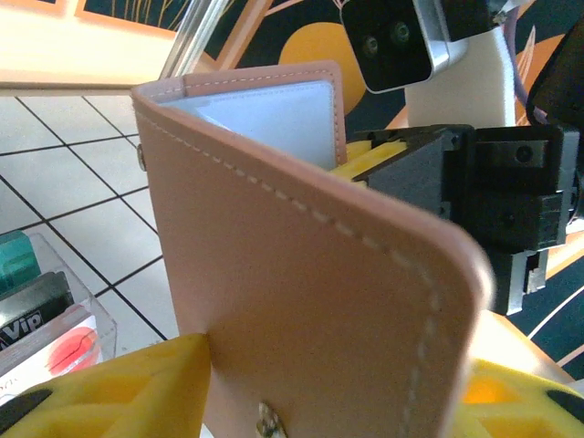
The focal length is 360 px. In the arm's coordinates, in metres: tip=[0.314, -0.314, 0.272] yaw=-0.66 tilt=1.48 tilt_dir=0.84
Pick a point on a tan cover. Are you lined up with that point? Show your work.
Tan cover: pixel (335, 297)
Spot straight below the gripper: below the picture
Error right in the picture ≈ -0.020 m
Error up in the picture ≈ -0.023 m (as if seen from straight overhead; perspective puts the point's pixel above the landing spot)
Picture right, in the arm's axes = (cos(yaw), sin(yaw)) = (cos(-0.66), sin(-0.66)) = (0.790, -0.613)
Picture up, in the arm's axes = (-sin(yaw), cos(yaw)) = (0.613, 0.790)
Move = error right × picture right + error up × picture up = -0.020 × (0.790, -0.613) + (-0.023) × (0.613, 0.790) = (-0.030, -0.006) m
Target = tip + move = (0.314, -0.314) + (-0.030, -0.006) = (0.284, -0.320) m
Length of the move = √((-0.030)² + (-0.006)²) = 0.031 m
Lined up (within 0.02 m)? 0.031 ≥ 0.02, so no
